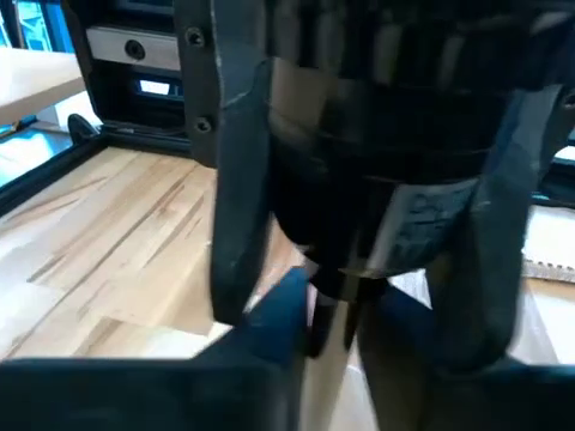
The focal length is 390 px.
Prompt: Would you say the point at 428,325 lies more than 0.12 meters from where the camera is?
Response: nope

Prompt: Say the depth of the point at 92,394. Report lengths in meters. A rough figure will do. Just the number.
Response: 0.04

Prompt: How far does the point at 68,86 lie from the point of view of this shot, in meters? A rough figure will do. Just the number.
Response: 0.62

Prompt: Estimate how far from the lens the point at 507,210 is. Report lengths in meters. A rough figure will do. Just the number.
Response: 0.07

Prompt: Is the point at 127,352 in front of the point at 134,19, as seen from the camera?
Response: nope

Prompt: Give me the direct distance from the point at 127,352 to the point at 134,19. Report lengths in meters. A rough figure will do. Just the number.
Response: 0.24

